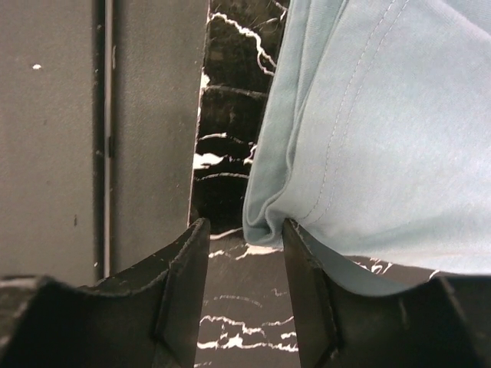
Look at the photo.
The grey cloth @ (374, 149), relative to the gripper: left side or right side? right
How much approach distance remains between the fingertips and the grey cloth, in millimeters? ~28mm
